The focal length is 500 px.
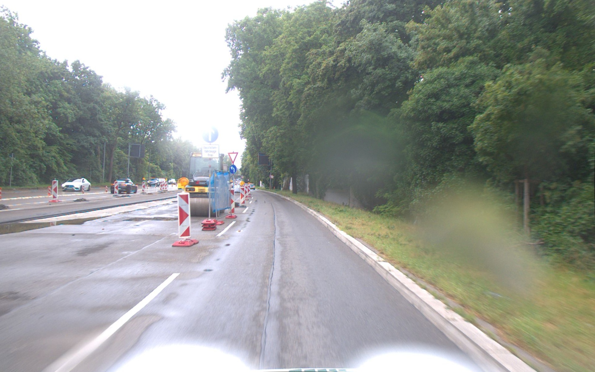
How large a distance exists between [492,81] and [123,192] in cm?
3745

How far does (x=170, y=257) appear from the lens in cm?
1019

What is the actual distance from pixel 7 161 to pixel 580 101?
49426 mm

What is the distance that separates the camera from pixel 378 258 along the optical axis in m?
9.45

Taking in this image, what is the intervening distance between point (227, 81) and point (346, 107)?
119ft

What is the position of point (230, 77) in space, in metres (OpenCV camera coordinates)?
(-9.99, -13.96, 69.34)

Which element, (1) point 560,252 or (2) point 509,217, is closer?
(1) point 560,252

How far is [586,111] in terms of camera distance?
1267 centimetres

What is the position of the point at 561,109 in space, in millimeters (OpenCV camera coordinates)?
(6055, -1635, 11663)

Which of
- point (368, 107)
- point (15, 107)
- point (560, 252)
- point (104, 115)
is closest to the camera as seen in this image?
point (560, 252)

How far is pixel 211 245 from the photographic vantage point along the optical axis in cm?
1212

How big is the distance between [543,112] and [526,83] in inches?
84.5

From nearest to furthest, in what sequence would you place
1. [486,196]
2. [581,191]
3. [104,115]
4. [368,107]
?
[581,191] → [486,196] → [368,107] → [104,115]

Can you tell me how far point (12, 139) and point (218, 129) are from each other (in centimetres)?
4047

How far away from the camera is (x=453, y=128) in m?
15.0

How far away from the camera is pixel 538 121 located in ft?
38.0

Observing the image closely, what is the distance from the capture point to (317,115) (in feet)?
109

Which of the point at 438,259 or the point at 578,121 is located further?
the point at 578,121

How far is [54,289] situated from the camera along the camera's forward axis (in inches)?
281

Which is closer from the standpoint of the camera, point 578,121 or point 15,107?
point 578,121

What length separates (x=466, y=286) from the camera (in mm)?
6337

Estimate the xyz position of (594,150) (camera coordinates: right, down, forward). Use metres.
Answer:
(6.31, -0.66, 10.79)

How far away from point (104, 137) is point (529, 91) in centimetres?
7122
